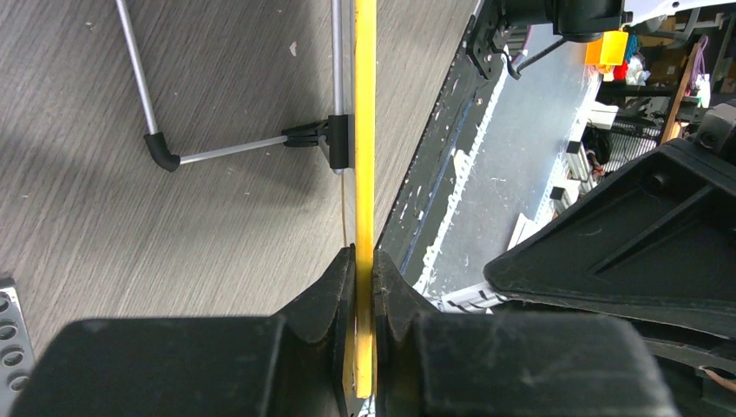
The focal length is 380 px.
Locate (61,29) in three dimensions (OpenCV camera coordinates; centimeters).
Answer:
(-15.6, -9.2, 18.9)

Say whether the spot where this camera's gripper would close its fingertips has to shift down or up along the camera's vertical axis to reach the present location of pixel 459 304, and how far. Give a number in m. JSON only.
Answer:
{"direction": "down", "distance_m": 0.020}

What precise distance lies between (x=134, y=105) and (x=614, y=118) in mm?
3787

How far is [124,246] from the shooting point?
234 mm

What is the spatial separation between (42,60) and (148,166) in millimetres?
72

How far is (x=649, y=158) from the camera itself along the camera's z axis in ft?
0.450

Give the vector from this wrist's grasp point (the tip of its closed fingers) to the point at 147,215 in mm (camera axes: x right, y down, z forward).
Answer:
(-139, -15, 90)

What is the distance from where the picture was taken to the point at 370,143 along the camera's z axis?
0.355 feet

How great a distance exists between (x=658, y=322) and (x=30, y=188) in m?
0.291

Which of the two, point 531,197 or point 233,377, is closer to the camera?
point 233,377

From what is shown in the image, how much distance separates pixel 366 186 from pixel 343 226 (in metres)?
0.264

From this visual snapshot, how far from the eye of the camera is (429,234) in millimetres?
493

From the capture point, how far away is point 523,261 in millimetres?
144

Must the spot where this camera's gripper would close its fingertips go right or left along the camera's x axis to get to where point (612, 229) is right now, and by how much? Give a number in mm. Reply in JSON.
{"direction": "right", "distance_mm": 93}

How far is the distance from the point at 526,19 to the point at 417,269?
0.348m

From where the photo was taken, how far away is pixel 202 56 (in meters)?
0.241

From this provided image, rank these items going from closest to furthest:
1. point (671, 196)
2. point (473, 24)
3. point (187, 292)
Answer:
point (671, 196)
point (187, 292)
point (473, 24)

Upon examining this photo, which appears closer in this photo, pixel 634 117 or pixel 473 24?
pixel 473 24

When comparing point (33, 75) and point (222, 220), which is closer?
point (33, 75)

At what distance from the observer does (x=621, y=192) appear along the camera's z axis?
142 millimetres

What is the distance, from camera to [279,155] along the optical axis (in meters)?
0.301

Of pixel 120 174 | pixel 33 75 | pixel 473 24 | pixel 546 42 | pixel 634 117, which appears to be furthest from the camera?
pixel 634 117

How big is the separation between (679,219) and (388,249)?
1.067 feet

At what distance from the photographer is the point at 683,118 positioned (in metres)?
2.529

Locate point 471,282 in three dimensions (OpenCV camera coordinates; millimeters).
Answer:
(175, 121, 631)

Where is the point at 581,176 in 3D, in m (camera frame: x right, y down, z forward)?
(0.539, -0.086, 0.940)

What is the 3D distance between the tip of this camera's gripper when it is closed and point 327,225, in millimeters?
213
